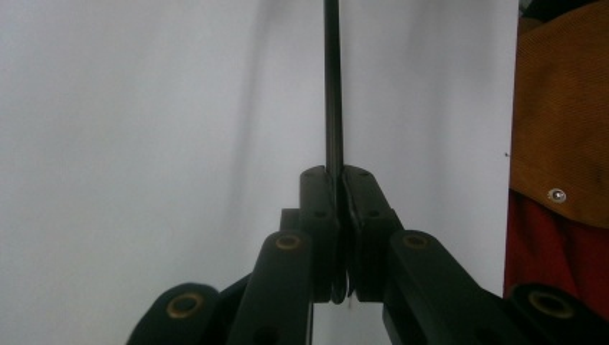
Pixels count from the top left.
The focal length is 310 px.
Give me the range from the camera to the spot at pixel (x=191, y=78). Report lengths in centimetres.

About 16.8 centimetres.

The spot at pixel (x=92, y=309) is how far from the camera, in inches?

About 5.3 inches.

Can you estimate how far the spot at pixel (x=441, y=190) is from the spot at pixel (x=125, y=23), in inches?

About 7.7 inches.

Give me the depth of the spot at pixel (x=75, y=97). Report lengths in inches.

About 6.2 inches.

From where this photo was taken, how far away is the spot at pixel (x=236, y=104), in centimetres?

About 16.7 centimetres.

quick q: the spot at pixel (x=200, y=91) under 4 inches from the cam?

No.

